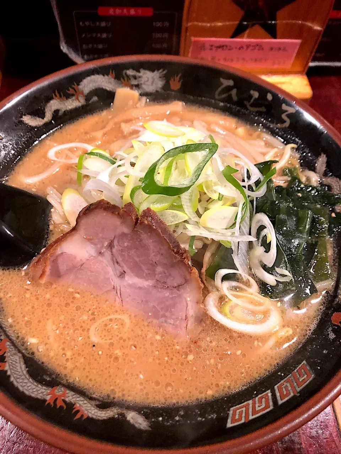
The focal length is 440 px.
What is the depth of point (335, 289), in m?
0.26
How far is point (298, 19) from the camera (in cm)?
32.3
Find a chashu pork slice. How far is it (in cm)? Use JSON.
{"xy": [126, 264], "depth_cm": 24.4}
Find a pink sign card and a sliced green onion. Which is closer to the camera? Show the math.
Pink sign card: pixel (246, 51), depth ≈ 34.6 cm
Sliced green onion: pixel (173, 153), depth ≈ 24.7 cm
Compare the depths: 24.7 < 34.6
Answer: sliced green onion
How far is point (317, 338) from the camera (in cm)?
24.3
